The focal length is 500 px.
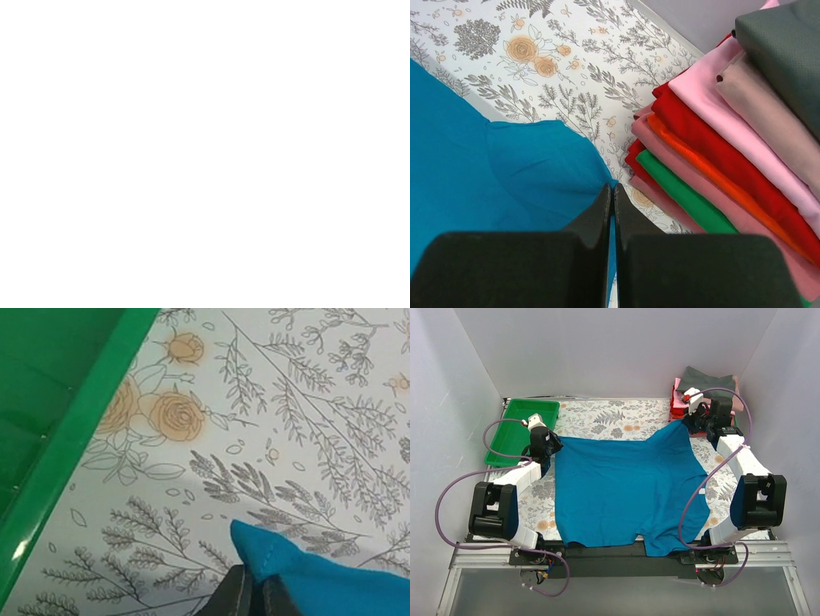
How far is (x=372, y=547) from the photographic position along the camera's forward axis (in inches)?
11.18

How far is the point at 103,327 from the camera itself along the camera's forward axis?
26.5 cm

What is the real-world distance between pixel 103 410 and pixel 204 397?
92 millimetres

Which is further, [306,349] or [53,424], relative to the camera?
[306,349]

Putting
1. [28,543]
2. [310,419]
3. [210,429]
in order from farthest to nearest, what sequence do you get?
[310,419], [210,429], [28,543]

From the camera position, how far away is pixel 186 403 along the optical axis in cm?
27.2

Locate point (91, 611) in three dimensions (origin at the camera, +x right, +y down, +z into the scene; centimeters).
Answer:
(-5.1, 6.8, 22.8)

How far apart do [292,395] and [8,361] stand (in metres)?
0.149

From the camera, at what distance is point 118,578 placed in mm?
236

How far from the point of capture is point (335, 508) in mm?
283

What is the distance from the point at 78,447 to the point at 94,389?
0.023 metres

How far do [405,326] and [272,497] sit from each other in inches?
6.39

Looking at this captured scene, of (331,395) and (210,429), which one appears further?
(331,395)

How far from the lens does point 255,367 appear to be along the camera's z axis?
29.1 cm

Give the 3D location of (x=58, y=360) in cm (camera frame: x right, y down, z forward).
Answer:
(-6.9, -4.7, 25.3)

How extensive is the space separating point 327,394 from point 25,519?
7.61 inches

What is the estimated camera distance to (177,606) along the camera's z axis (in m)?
0.241

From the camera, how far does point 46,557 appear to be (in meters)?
0.229

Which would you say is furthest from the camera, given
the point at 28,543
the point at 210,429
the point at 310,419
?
the point at 310,419

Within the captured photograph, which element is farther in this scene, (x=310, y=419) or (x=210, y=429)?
(x=310, y=419)

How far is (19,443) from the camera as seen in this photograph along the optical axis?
23.7 cm

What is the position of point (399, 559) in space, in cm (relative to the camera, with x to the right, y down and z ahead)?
(11.7, 5.8, 28.8)
